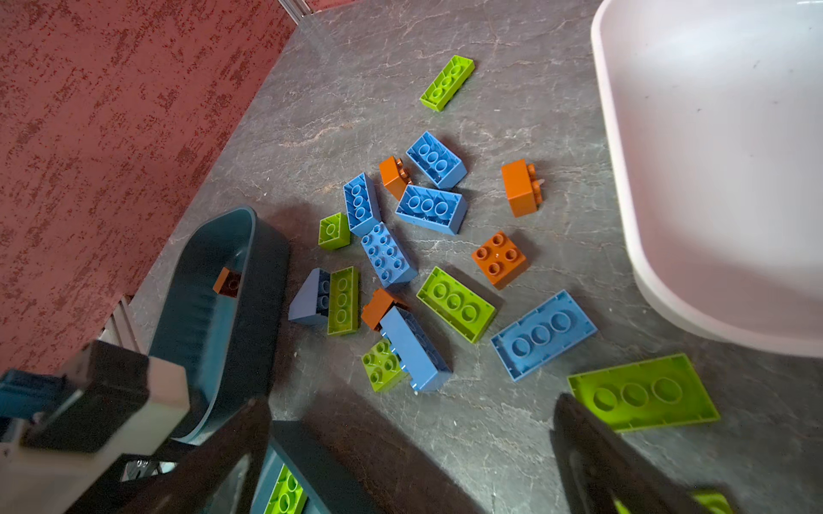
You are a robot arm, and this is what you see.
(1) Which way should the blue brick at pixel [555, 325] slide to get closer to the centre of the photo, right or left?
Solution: left
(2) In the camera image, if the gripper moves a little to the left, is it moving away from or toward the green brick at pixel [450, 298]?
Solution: away from
